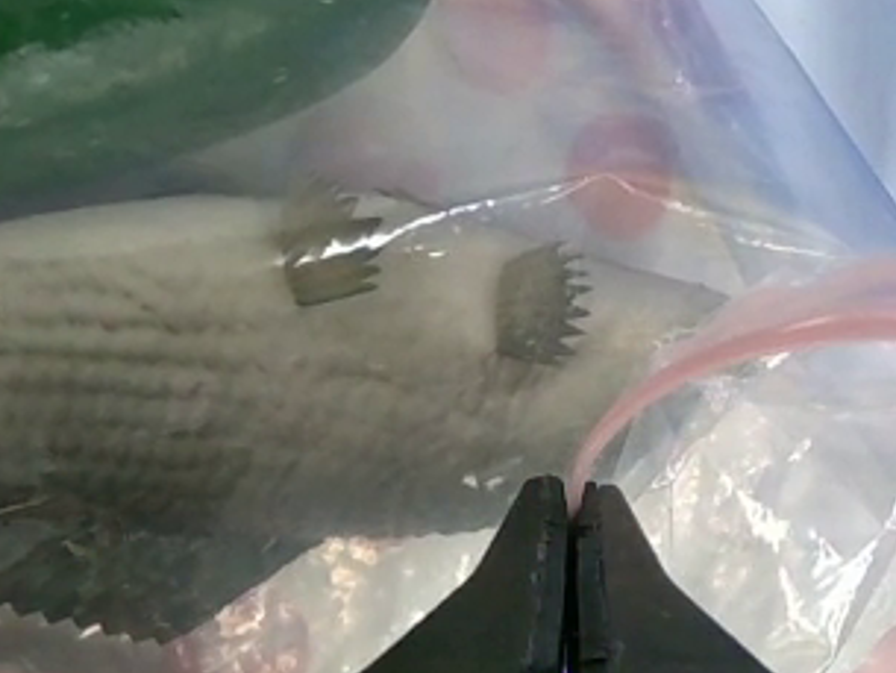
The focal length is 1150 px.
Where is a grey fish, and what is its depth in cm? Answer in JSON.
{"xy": [92, 418], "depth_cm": 15.7}
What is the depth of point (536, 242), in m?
0.203
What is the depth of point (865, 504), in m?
0.213
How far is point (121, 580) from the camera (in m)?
0.164
